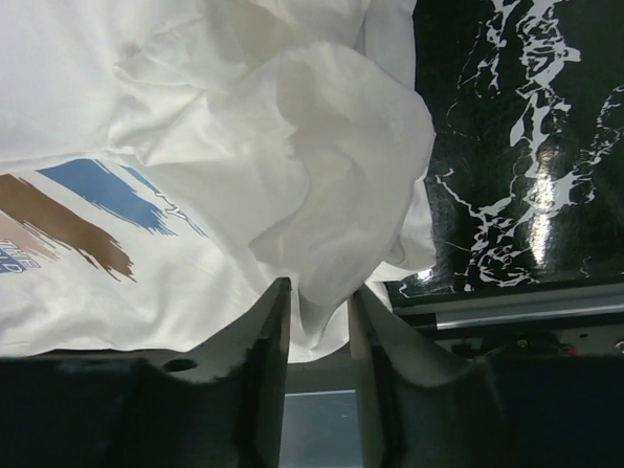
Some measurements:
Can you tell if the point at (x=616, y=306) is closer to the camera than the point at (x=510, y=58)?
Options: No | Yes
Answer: No
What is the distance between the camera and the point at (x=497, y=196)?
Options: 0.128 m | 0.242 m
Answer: 0.242 m
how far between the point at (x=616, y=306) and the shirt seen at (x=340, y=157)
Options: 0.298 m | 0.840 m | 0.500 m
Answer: 0.298 m
